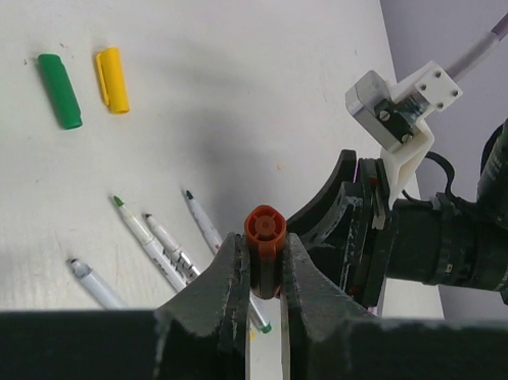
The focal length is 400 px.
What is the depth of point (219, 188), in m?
0.322
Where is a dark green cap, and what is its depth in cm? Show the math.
Pixel: (53, 70)
Endpoints: (47, 54), (73, 127)
Span in the image = √((73 − 47)² + (127 − 54)²) = 77 px
True span ≈ 4.2 cm
Distance from the camera = focal length × true span / span in the image = 400 × 4.2 / 77 = 21.8 cm
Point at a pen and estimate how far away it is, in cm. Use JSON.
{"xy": [87, 276], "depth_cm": 22.1}
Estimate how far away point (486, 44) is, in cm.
20.2
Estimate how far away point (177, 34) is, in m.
0.314
